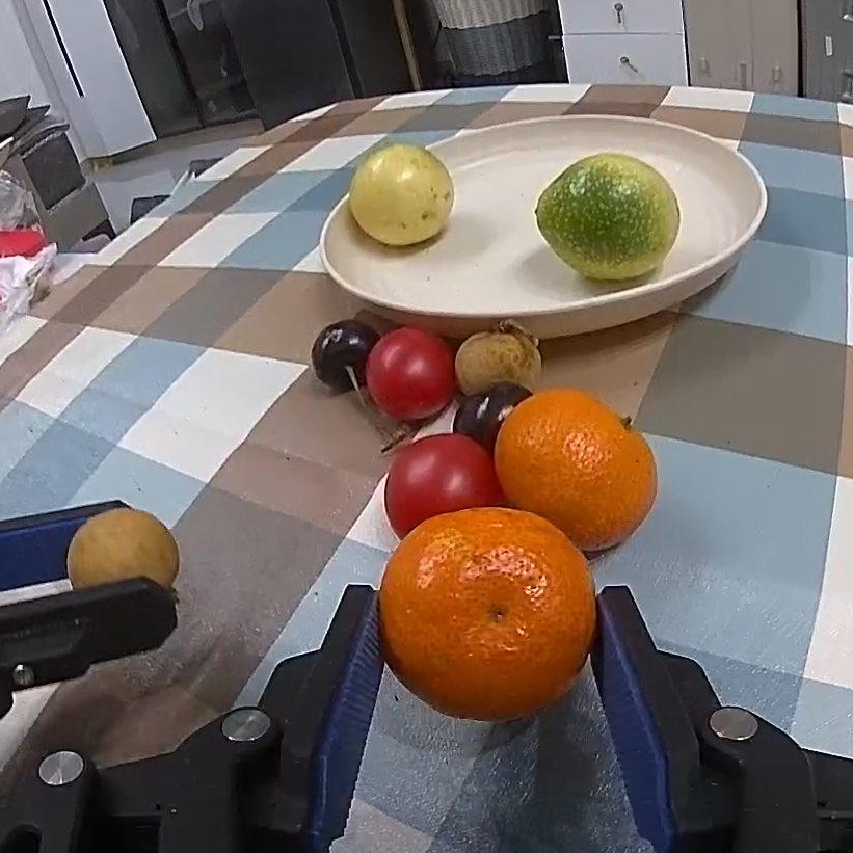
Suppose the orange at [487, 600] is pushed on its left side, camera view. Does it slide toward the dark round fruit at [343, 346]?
no
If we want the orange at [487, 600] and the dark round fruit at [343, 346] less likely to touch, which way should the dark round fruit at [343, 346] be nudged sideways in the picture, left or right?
left
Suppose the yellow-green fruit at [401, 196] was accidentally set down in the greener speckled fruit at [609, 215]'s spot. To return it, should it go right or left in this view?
left
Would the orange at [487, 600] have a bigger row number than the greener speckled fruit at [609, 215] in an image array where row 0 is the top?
yes
